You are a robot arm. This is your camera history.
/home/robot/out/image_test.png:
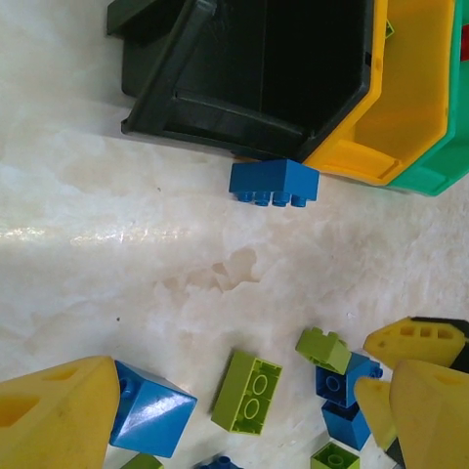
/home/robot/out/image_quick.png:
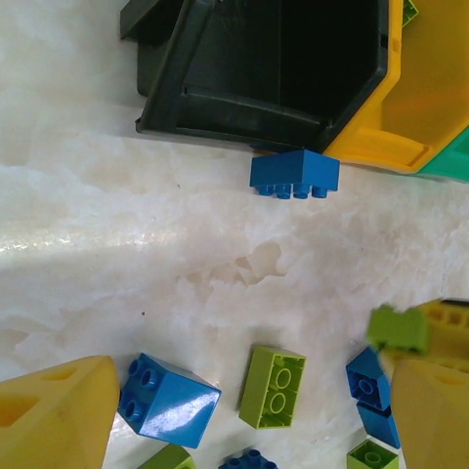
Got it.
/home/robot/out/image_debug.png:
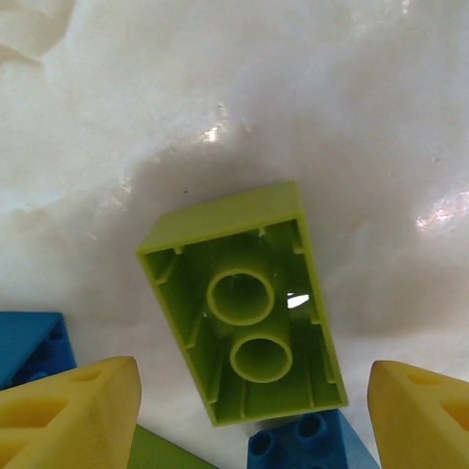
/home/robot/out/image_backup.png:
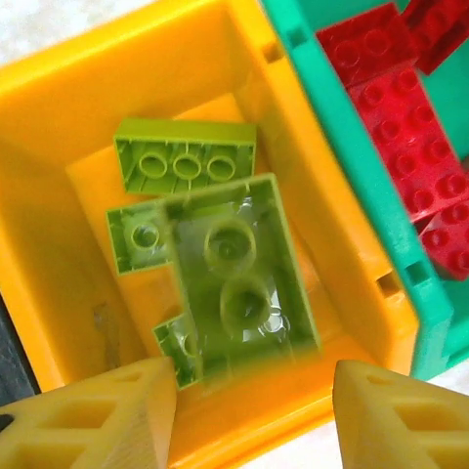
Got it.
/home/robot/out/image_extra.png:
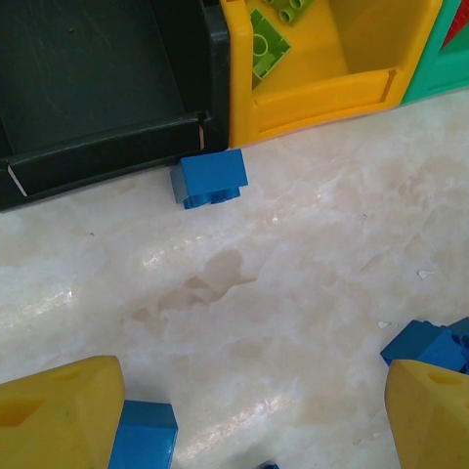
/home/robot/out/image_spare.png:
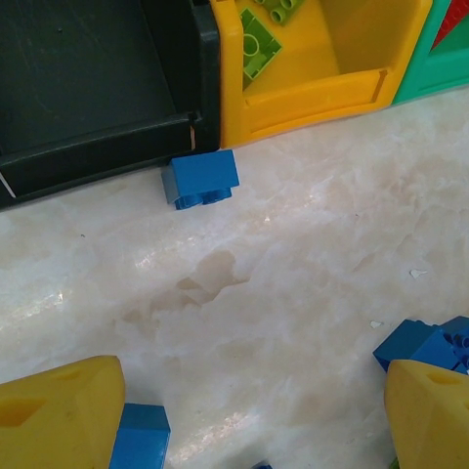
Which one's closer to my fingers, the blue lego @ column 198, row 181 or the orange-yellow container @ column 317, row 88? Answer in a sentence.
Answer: Between the blue lego @ column 198, row 181 and the orange-yellow container @ column 317, row 88, my fingertips are closest to the blue lego.
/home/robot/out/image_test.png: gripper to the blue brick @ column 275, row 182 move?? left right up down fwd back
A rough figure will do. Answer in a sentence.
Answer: The gripper-frame move from the fingertips to the blue brick @ column 275, row 182 is 1cm right, 0cm up and 15cm forward.
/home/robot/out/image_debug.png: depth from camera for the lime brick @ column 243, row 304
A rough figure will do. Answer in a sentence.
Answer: The depth of the lime brick @ column 243, row 304 is 8cm.
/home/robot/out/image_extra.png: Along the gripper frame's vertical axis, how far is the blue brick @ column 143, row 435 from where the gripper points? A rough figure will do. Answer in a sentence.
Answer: In the end effector frame, the vertical misalignment between the approach axis and the blue brick @ column 143, row 435 is 11cm down.
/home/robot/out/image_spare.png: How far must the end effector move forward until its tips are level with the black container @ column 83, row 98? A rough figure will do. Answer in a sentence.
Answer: Ignoring sideways offset, the black container @ column 83, row 98 is ahead of the fingertips along the gripper's axis by 16cm.
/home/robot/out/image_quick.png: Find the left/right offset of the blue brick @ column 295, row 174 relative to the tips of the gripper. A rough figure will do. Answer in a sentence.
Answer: The TCP must translate sideways to align with the blue brick @ column 295, row 174, by 2cm right.
